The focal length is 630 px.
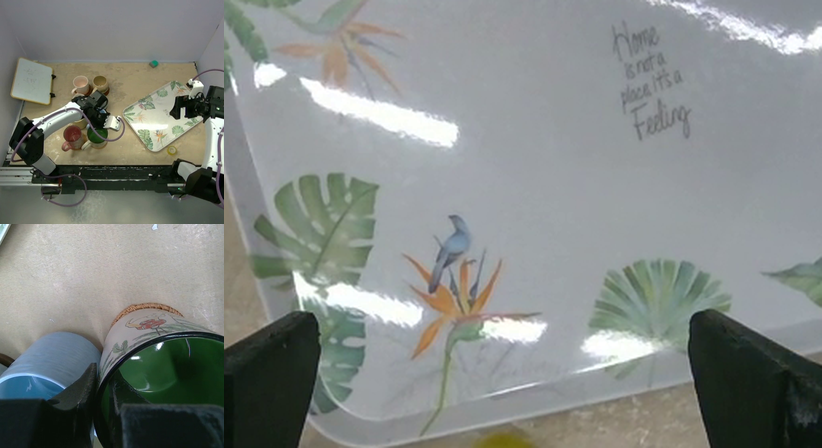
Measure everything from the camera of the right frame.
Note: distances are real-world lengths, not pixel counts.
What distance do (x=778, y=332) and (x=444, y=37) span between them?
228 millimetres

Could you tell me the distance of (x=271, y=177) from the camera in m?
0.356

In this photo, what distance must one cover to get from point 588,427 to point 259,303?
20.4cm

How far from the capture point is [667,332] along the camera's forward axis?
1.058 feet

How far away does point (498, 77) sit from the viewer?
32.9 cm

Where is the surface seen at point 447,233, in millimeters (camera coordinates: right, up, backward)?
(-41, -5, -338)

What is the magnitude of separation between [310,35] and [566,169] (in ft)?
0.525

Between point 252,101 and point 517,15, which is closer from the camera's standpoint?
point 517,15

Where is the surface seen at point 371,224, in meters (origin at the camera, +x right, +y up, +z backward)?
(-0.084, 0.000, -0.346)

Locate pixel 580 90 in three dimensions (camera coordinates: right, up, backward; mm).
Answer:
(29, 67, -322)

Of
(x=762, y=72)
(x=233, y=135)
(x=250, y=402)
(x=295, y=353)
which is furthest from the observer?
(x=233, y=135)

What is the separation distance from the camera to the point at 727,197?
313 millimetres

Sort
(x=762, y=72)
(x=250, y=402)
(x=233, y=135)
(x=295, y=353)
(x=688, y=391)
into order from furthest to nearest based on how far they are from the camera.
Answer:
(x=233, y=135), (x=688, y=391), (x=762, y=72), (x=295, y=353), (x=250, y=402)

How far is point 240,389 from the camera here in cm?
10.4

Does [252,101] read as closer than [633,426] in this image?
No

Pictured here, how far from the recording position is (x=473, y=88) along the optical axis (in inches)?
13.05

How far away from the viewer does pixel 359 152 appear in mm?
345

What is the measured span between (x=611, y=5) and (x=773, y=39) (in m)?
0.080

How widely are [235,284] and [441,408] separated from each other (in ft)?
0.476

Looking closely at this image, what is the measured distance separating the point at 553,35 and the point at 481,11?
0.131ft

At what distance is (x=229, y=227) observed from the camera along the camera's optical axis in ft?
1.205

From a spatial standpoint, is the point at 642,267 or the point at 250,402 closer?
the point at 250,402

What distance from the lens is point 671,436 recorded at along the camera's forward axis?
0.331 meters
